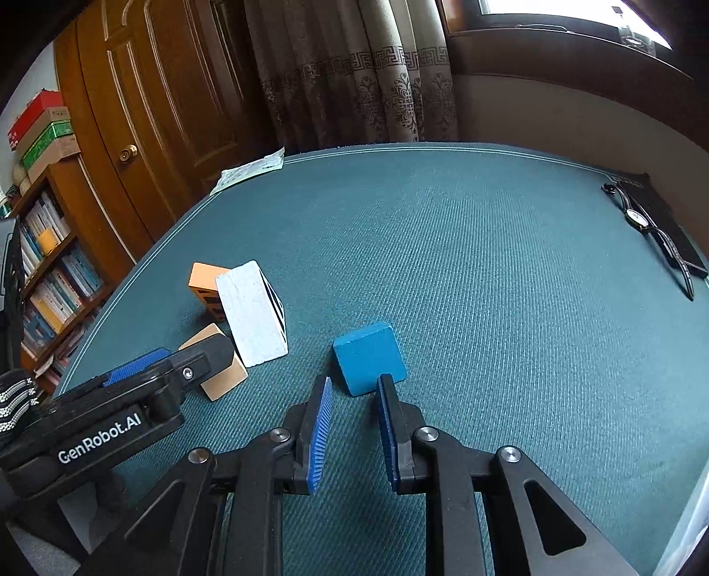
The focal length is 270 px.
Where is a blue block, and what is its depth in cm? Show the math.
Pixel: (368, 352)
Endpoints: (340, 369), (398, 348)
Apparent size = √((398 - 340)² + (369 - 348)²) = 62 px
Actual size ≈ 2.9 cm
Distance = focal length · actual size / apparent size = 270 · 2.9 / 62 = 12.6 cm
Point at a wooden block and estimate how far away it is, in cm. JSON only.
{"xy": [235, 375], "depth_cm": 14.7}
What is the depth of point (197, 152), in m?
0.76
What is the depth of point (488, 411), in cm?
10.9
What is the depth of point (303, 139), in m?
0.72
